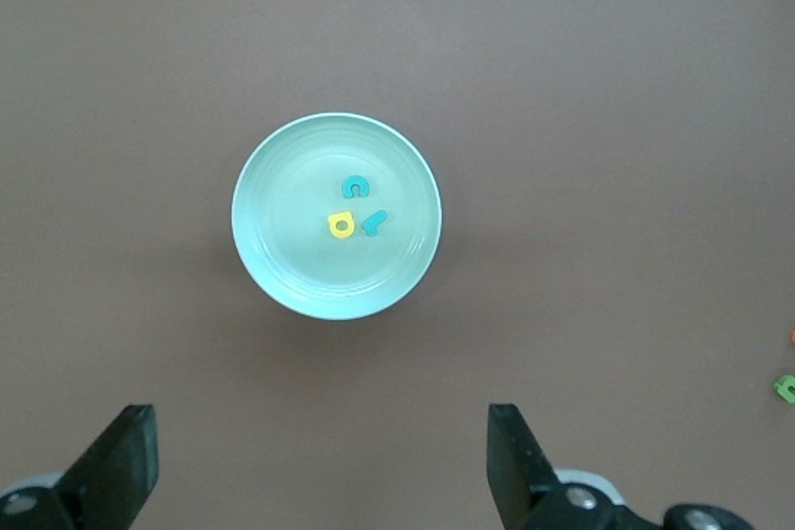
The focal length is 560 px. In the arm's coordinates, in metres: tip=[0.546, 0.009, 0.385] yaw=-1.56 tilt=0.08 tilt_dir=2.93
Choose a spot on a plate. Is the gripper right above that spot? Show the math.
Plate: at (336, 204)
Going straight down, the gripper lands at: (355, 201)
Offset right in the image ≈ -0.019 m
Offset up in the image ≈ -0.003 m
Image right, in the arm's axes = (cos(yaw), sin(yaw)) = (cos(-1.56), sin(-1.56)) = (0.011, -1.000)
Image up, in the arm's axes = (-sin(yaw), cos(yaw)) = (1.000, 0.011)
Move = offset right · image right + offset up · image up = -0.019 · (0.011, -1.000) + (-0.003) · (1.000, 0.011) = (-0.003, 0.019) m
Goal = tip + move = (0.546, 0.009) + (-0.003, 0.019) = (0.543, 0.028) m
Length of the move = √((-0.003)² + 0.019²) = 0.019 m
Lined up (within 0.02 m)? 0.019 < 0.02, so yes
